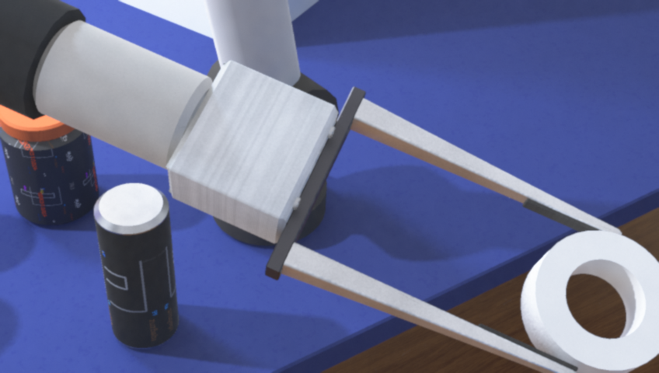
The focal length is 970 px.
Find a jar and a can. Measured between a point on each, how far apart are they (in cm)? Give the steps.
Jar: pixel (48, 168), depth ≈ 81.2 cm
Can: pixel (137, 264), depth ≈ 69.6 cm
Gap in the image plane ≈ 12.1 cm
Depth gap = 81.2 − 69.6 = 11.6 cm
Straight-line distance = √(gap in the image plane² + depth gap²) = √(12.1² + 11.6²) = 16.8 cm
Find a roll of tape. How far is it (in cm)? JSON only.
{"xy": [611, 266], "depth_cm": 38.7}
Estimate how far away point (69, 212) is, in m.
0.851
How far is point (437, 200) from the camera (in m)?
0.910
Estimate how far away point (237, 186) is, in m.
0.371
